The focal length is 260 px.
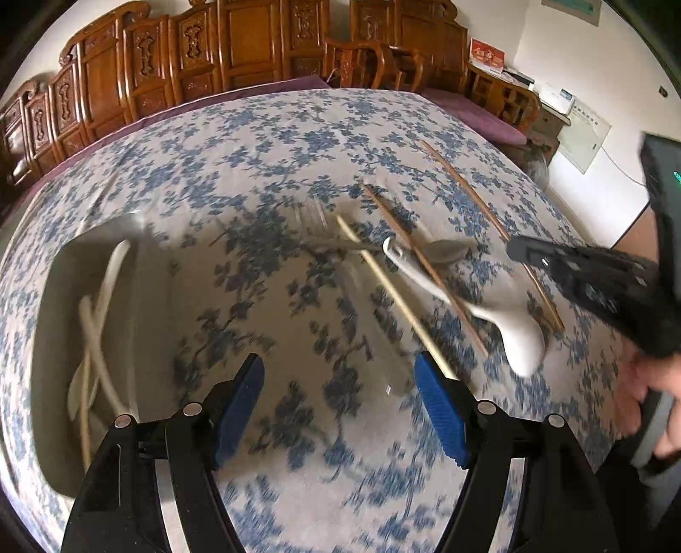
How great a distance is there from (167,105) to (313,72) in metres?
0.668

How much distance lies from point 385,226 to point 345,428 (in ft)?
0.572

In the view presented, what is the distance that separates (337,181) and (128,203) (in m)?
0.266

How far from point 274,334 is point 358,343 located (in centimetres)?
5.8

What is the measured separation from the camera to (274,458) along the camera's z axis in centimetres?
13.0

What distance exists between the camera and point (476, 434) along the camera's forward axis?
65 millimetres

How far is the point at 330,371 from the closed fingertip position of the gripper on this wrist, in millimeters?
38

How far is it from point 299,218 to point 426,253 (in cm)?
12.0

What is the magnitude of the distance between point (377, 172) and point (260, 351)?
0.236 m

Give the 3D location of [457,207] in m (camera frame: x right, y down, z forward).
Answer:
(0.133, -0.093, 0.266)

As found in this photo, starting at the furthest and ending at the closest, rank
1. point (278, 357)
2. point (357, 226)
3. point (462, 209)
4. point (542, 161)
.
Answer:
point (542, 161) → point (462, 209) → point (357, 226) → point (278, 357)

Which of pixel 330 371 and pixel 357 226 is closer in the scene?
pixel 330 371

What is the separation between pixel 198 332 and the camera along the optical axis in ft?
0.550

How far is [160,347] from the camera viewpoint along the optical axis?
0.454ft

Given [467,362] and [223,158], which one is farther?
[223,158]

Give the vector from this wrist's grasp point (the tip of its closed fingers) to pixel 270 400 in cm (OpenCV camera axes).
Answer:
(-4.3, 3.5, 1.9)

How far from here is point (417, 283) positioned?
0.206m

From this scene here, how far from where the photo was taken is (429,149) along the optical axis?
338 millimetres

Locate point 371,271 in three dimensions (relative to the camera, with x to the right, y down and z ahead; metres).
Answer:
(0.025, -0.014, 0.208)

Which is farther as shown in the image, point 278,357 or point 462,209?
point 462,209

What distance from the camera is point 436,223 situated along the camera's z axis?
247mm

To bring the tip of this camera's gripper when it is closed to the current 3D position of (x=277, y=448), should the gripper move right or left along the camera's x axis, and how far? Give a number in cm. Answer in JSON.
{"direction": "left", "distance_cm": 3.8}

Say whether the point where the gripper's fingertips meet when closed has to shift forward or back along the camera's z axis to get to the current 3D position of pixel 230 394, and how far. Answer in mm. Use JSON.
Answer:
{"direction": "back", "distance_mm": 49}

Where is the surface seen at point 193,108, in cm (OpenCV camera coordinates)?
(-54.7, -67.4, 68.3)

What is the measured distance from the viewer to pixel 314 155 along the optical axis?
0.296 m

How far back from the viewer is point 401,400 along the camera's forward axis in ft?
0.513

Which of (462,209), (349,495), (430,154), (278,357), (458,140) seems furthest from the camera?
(458,140)
